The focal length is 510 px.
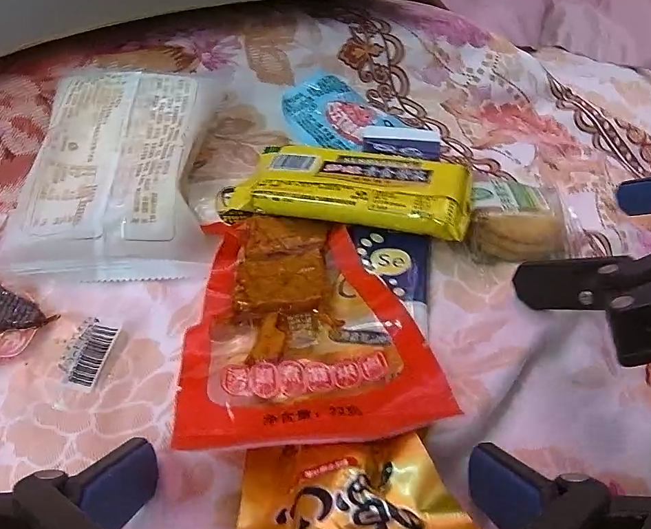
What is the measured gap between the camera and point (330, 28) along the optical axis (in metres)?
0.321

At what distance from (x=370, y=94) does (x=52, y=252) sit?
233mm

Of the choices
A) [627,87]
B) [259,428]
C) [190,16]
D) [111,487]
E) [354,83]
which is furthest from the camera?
[627,87]

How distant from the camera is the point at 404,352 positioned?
15.8 centimetres

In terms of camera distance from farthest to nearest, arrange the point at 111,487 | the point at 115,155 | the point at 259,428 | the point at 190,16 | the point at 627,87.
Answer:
the point at 627,87 → the point at 190,16 → the point at 115,155 → the point at 259,428 → the point at 111,487

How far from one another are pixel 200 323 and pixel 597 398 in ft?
0.479

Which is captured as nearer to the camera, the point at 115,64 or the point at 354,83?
the point at 115,64

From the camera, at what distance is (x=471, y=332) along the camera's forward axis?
18.7 centimetres

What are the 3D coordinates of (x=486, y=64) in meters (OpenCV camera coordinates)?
(0.123, -0.158, 0.365)

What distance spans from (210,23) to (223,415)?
0.254 meters

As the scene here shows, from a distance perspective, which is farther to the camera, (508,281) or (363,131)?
(363,131)

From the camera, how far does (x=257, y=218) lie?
0.225 m

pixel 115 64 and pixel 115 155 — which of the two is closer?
pixel 115 155

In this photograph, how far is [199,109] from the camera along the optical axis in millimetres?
244

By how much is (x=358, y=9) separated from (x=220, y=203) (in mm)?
204

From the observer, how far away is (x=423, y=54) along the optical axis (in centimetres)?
35.0

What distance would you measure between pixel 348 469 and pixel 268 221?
0.421 feet

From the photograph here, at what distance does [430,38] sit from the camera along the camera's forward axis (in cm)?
35.1

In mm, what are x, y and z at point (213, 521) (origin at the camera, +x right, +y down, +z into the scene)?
(-30, 68, 123)

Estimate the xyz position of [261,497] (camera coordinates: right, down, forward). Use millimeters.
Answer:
(-16, 58, 118)

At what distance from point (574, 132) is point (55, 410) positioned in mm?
390

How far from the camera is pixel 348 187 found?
22.4 centimetres

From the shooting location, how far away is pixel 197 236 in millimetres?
212
